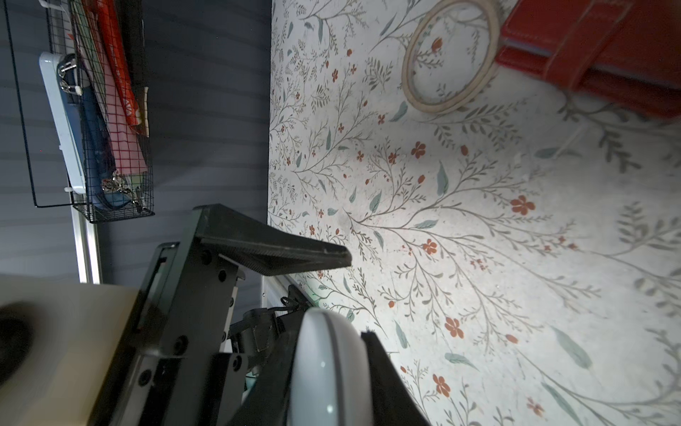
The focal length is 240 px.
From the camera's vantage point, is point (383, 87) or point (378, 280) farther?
point (378, 280)

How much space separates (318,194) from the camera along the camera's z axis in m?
0.426

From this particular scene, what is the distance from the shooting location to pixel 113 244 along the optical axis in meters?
0.511

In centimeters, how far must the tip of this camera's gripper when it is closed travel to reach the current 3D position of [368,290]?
24.5

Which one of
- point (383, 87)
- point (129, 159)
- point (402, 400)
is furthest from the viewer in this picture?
point (129, 159)

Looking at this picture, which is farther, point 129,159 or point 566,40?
point 129,159

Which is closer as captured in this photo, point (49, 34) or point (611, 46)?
point (611, 46)

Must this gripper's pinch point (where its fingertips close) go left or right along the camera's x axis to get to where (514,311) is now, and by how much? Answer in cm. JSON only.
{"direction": "right", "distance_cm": 14.6}

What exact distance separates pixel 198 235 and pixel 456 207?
21.1 cm

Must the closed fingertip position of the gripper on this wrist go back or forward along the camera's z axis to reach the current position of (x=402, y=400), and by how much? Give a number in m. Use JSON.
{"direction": "back", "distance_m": 0.034}

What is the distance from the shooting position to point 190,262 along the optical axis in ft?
0.389

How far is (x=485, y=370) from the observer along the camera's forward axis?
0.209m

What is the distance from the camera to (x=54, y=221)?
44.5cm

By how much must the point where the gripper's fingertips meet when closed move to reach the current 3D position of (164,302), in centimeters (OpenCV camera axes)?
(-7.7, -1.0, 1.5)

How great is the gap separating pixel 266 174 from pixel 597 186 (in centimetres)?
61.8

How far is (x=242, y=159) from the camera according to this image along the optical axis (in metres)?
0.615

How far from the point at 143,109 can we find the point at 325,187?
0.320 m

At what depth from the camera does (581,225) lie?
6.14 inches

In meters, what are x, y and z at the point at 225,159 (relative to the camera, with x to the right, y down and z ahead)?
(-0.260, -0.113, 0.592)

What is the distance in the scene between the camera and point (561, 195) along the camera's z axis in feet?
0.535

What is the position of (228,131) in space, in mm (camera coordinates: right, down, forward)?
(-247, -176, 585)

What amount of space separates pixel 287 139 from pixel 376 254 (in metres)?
0.327

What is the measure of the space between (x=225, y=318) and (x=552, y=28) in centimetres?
25.9

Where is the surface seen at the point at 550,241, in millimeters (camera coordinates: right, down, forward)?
(157, 22, 169)

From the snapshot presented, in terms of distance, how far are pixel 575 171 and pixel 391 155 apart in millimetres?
159

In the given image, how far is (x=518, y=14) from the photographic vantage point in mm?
161

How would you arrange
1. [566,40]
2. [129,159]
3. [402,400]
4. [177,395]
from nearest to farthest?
[402,400], [177,395], [566,40], [129,159]
